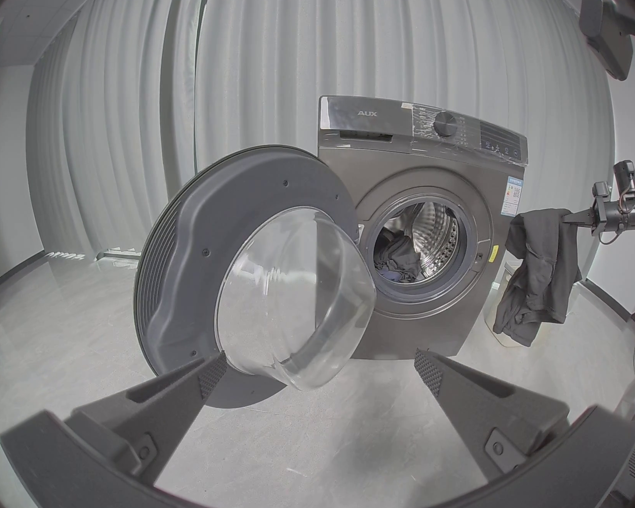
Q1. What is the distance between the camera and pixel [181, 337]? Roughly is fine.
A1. around 18 centimetres

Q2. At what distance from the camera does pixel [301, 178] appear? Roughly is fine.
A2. around 27 centimetres

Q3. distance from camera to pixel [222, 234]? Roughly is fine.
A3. around 19 centimetres

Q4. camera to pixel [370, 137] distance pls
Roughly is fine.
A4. around 41 centimetres

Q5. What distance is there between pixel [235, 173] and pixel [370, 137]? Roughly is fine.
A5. around 35 centimetres

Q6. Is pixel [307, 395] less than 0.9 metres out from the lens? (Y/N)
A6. Y

